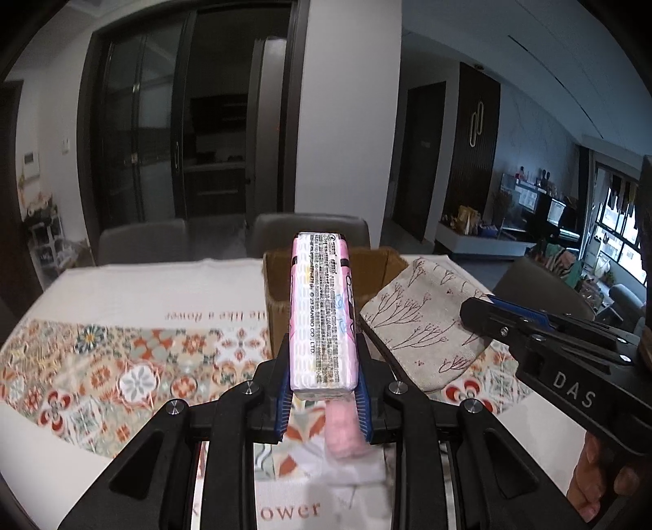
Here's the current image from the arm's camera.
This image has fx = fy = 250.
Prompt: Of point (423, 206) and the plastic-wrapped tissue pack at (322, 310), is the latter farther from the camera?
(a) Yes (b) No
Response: (b)

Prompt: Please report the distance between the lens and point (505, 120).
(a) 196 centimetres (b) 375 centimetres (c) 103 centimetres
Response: (a)

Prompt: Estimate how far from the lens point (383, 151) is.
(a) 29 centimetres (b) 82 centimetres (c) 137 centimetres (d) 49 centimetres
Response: (c)

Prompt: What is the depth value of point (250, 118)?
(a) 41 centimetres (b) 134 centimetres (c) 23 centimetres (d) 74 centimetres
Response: (b)

